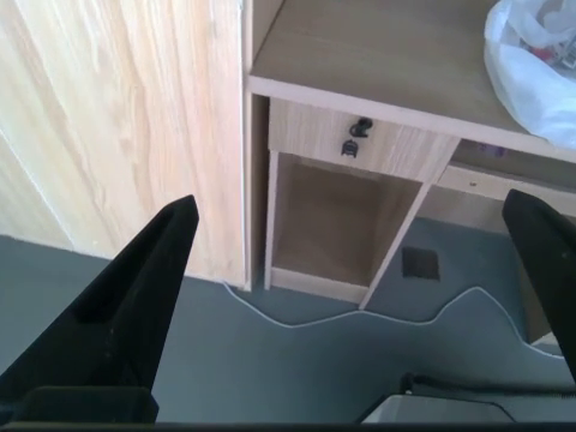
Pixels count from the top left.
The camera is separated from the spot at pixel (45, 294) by 1083 mm.
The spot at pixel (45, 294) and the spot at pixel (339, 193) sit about 868 mm from each other.
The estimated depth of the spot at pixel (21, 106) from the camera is 693 mm.
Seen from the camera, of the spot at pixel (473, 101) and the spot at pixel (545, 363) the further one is the spot at pixel (545, 363).
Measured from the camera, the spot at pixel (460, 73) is 617 mm away.
